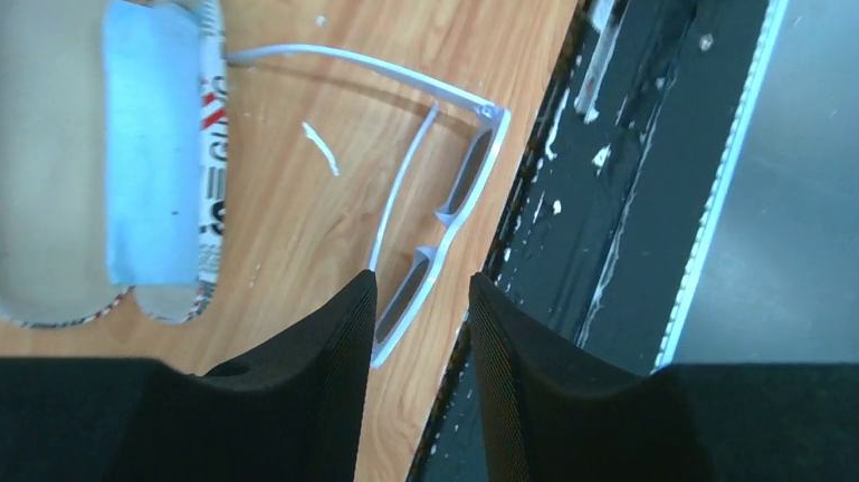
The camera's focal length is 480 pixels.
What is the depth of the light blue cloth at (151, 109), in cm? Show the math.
Actual size ≈ 13.4 cm
Endpoints: (150, 8), (155, 284)
Apparent size = sqrt((155 - 150)^2 + (284 - 8)^2) = 276 px
Depth = focal length * actual size / apparent size = 480 * 13.4 / 276 = 23.3 cm
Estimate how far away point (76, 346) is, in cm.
24.0
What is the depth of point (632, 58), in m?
0.31
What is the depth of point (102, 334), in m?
0.24
